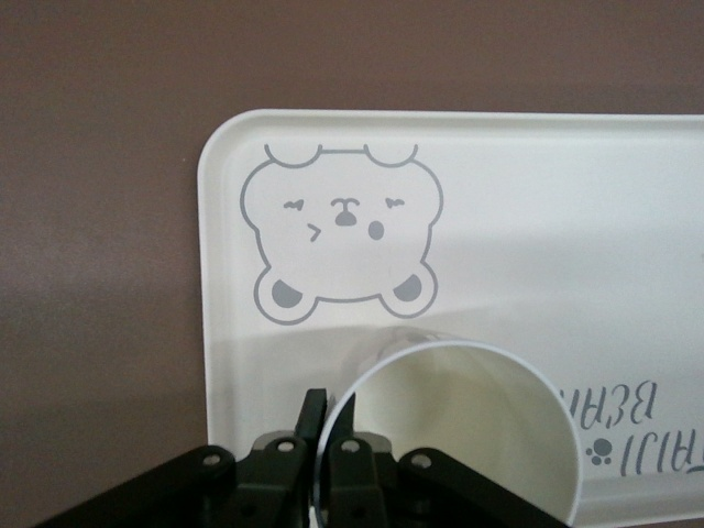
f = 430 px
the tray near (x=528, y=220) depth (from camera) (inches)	9
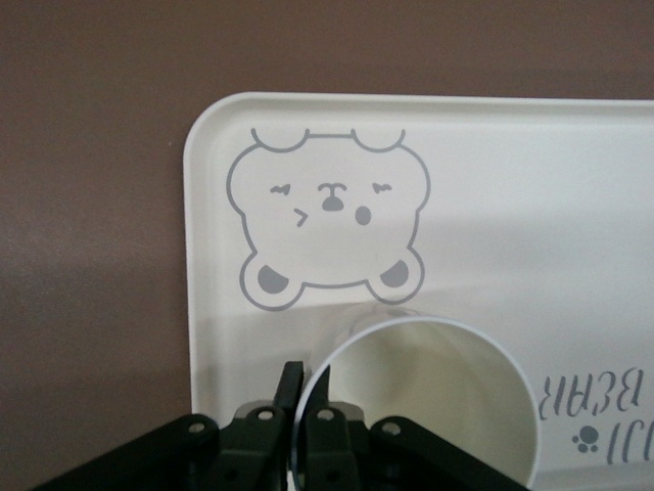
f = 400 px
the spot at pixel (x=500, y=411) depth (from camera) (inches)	6
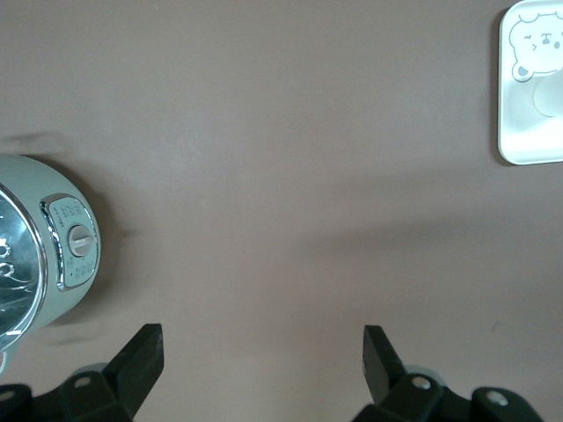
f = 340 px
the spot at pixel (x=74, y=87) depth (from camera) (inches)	19
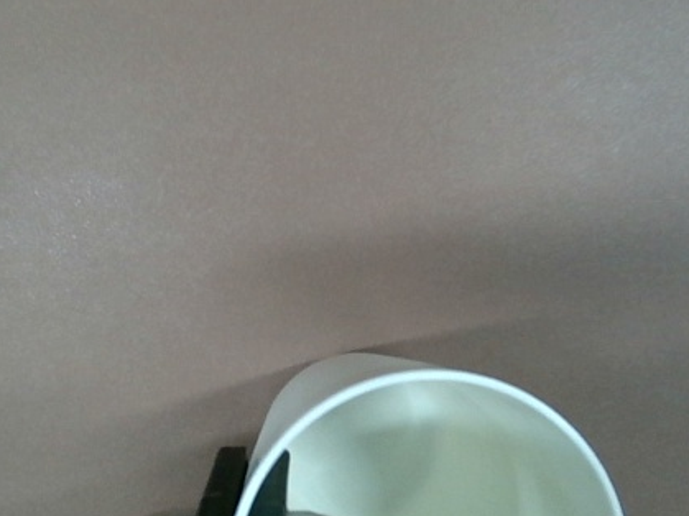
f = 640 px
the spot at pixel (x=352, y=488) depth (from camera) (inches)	8
